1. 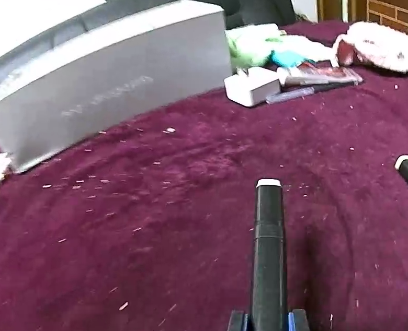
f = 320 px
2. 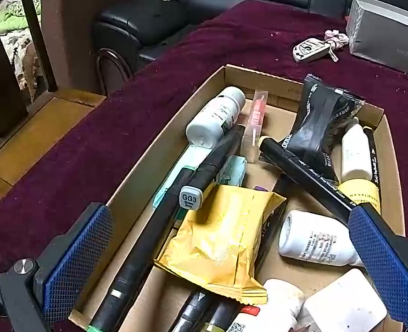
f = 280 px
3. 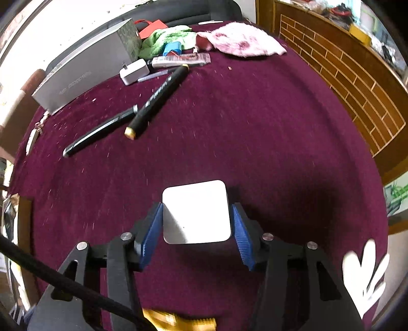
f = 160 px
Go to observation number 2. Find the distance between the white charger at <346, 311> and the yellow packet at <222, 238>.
9.3 centimetres
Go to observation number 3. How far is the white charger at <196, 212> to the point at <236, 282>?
7.3 centimetres
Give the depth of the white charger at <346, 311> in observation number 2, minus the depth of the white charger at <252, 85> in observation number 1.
-18.2 centimetres
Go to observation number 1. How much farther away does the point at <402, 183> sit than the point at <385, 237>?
3.3 centimetres
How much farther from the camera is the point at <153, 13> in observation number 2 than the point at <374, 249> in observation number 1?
102.4 centimetres
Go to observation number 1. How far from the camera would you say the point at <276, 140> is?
27.5 centimetres
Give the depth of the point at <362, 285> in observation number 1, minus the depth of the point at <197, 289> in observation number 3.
4.6 centimetres
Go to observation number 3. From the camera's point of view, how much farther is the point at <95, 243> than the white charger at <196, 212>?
2.5 centimetres
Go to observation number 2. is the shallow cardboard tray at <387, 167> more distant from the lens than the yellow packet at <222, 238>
yes
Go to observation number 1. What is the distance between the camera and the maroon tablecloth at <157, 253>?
20.5 centimetres
